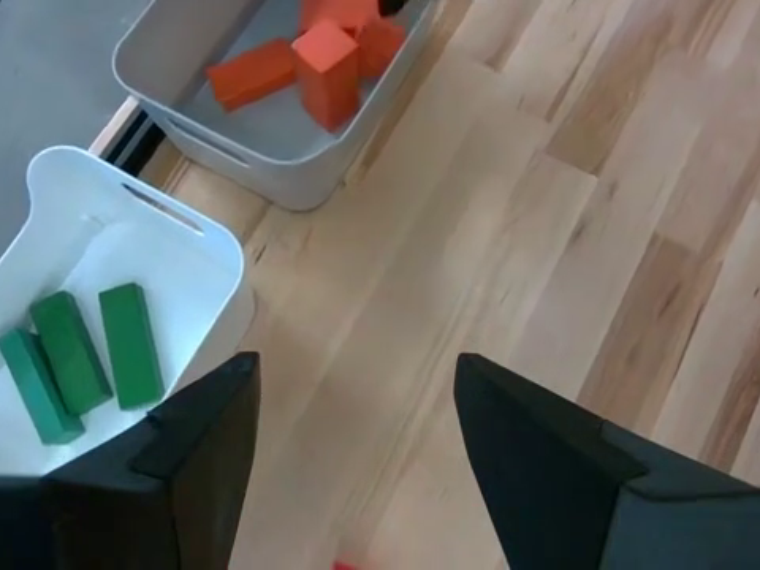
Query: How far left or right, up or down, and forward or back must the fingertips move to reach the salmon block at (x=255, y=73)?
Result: 5.6cm to the left, 7.5cm up and 28.5cm forward to reach the salmon block at (x=255, y=73).
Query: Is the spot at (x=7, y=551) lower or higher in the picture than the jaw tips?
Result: In the picture, the spot at (x=7, y=551) appears lower than the jaw tips.
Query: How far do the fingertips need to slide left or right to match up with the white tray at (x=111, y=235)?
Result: Should be 15.0cm to the left.
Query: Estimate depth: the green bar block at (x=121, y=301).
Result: 31.6cm, roughly.
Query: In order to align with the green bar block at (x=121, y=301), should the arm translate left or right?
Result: Left, that's it.
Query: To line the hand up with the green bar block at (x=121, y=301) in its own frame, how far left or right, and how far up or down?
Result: The in-plane displacement from the gripper axis to the green bar block at (x=121, y=301) amounts to 13.4cm to the left and 6.0cm down.
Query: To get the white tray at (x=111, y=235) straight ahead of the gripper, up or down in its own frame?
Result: In the gripper's own frame, the vertical direction toward the white tray at (x=111, y=235) is down.
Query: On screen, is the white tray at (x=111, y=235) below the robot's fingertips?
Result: No.
